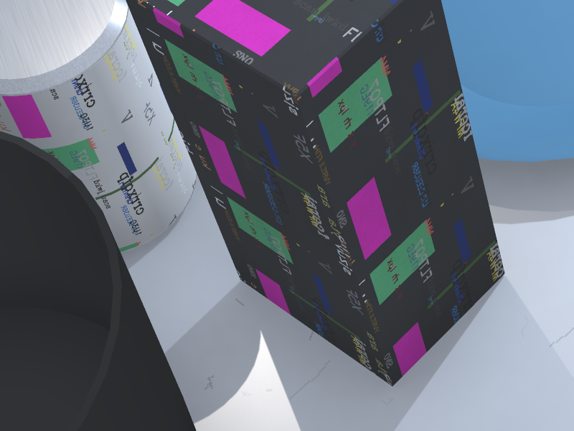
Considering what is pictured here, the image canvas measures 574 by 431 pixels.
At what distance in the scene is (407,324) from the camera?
0.72 meters

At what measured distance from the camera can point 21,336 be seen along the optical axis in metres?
0.79

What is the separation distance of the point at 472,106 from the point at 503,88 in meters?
0.02

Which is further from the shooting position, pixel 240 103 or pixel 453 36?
pixel 453 36

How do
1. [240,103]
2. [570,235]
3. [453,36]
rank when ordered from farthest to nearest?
[453,36], [570,235], [240,103]

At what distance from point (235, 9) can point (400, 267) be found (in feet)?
0.39

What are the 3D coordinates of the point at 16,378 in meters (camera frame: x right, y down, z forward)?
(-0.108, 0.065, 0.772)

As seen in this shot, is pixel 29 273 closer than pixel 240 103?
No

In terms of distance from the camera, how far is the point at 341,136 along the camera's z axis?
0.63m

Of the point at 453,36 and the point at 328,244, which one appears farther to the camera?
the point at 453,36

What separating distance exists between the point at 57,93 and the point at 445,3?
7.98 inches

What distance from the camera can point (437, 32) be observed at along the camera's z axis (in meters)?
0.65

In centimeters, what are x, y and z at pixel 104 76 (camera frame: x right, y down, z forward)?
(-6.9, -5.3, 73.3)

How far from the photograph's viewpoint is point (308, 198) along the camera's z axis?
2.170 feet

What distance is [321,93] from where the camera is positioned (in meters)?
0.61

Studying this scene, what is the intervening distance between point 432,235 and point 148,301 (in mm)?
140

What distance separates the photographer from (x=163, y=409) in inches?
26.83

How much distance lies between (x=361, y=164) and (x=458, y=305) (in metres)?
0.11

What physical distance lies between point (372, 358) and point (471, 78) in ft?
0.49

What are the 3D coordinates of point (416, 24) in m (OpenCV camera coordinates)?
(0.042, -0.063, 0.634)

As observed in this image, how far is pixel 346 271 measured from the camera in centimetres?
68.3

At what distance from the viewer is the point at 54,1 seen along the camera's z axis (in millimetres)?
746

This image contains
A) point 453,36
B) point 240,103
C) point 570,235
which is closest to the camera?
point 240,103
